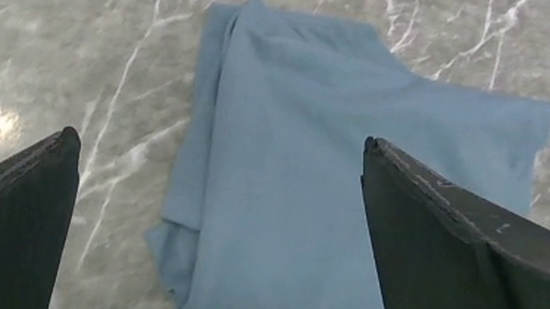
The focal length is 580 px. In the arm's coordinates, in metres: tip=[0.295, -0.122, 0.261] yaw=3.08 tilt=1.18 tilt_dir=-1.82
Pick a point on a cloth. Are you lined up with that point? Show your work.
Cloth: at (262, 247)
Where the gripper would land, going straight down: (79, 194)
Error right in the image ≈ 0.129 m
Error up in the image ≈ -0.033 m
Image right, in the arm's axes = (cos(yaw), sin(yaw)) = (cos(3.08), sin(3.08)) = (-0.998, 0.062)
Image up, in the arm's axes = (-sin(yaw), cos(yaw)) = (-0.062, -0.998)
Move = error right × image right + error up × image up = 0.129 × (-0.998, 0.062) + (-0.033) × (-0.062, -0.998) = (-0.127, 0.041) m
New position = tip + move = (0.295, -0.122) + (-0.127, 0.041) = (0.168, -0.081) m
Length of the move = √((-0.127)² + 0.041²) = 0.133 m
Lined up (within 0.02 m)? 0.133 ≥ 0.02, so no
